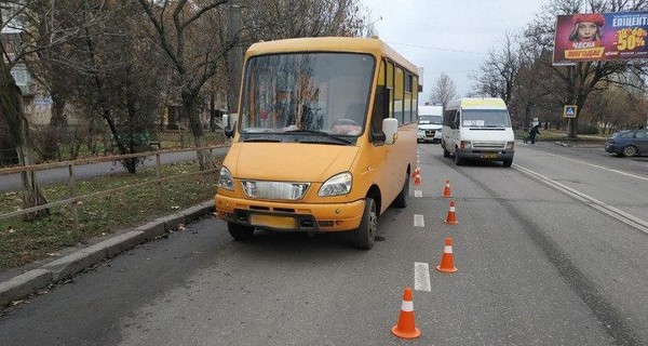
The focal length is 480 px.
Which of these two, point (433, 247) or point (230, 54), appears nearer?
point (433, 247)

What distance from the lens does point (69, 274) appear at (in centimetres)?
511

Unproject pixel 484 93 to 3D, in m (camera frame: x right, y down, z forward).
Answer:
(26.88, -13.31, 79.62)

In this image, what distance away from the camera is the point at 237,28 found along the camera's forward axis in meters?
11.1

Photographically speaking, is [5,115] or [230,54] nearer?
[5,115]

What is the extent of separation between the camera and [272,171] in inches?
218

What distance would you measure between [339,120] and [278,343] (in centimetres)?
324

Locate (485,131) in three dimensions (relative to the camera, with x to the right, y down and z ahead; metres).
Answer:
(5.78, -1.49, 17.00)

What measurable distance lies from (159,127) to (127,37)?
3.53m

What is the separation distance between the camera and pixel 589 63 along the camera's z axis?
41.8 meters

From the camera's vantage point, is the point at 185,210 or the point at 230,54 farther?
the point at 230,54

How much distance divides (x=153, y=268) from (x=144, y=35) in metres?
8.42

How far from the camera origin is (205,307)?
4363mm

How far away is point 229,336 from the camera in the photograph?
3791 millimetres

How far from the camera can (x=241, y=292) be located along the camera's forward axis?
4.74 meters

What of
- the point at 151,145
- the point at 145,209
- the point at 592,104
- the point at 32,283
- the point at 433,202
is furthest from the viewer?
the point at 592,104

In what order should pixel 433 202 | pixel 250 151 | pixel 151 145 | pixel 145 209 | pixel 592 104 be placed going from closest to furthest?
pixel 250 151 → pixel 145 209 → pixel 433 202 → pixel 151 145 → pixel 592 104

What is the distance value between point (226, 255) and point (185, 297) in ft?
4.60

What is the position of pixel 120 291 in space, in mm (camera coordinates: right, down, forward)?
(-2031, 1180, 4738)

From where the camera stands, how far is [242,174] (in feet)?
18.6

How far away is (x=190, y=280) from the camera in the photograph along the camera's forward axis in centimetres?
508

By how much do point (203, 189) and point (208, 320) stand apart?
618 centimetres

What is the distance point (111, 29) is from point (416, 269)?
8.86 meters
